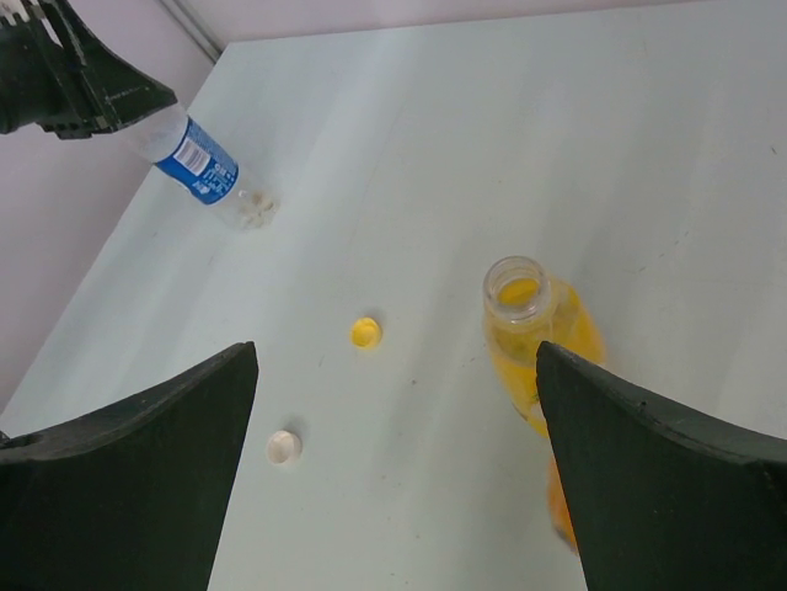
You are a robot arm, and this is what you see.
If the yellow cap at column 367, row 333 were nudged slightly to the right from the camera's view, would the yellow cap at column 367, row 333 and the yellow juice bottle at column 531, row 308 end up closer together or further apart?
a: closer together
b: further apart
a
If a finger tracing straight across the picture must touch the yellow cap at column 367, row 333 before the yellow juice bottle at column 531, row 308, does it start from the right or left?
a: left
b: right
a
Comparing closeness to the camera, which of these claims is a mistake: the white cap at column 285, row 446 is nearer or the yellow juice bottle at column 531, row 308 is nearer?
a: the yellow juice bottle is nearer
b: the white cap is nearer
b
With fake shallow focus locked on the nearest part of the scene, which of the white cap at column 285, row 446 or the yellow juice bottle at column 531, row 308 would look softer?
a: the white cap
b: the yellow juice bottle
a
